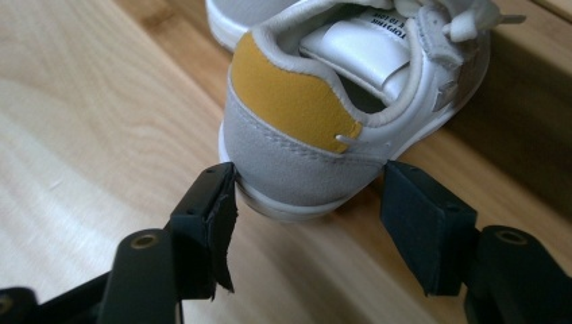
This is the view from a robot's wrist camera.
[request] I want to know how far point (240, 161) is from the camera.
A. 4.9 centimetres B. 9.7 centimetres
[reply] B
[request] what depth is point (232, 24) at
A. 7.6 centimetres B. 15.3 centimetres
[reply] B
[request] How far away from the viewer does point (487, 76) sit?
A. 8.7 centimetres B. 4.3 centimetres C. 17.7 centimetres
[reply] C
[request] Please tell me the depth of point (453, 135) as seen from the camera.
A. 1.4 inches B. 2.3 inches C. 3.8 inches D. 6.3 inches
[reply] D
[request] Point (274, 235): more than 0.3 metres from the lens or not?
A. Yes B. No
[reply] B
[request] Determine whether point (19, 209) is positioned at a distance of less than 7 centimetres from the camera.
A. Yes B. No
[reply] B
